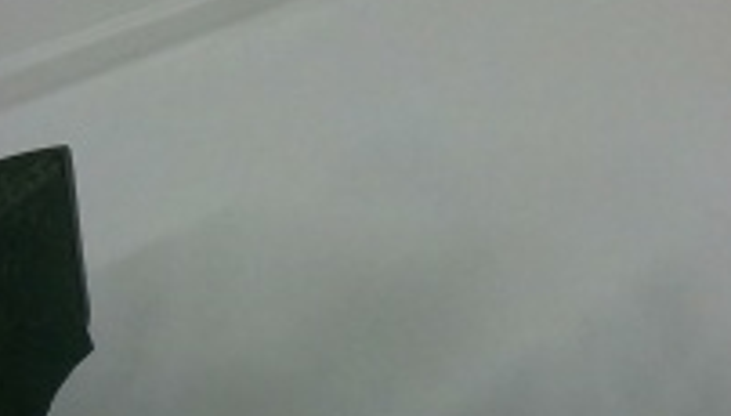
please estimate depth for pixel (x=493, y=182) 6.5 inches
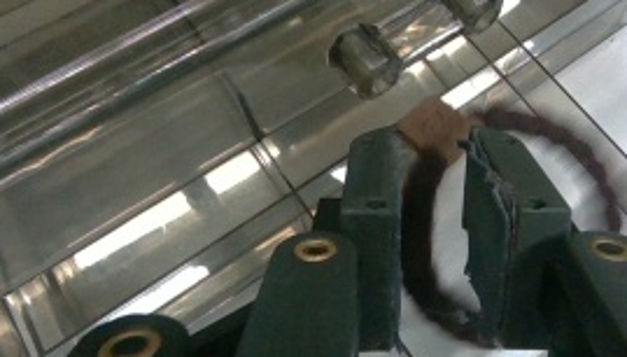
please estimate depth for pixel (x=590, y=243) 2.6 inches
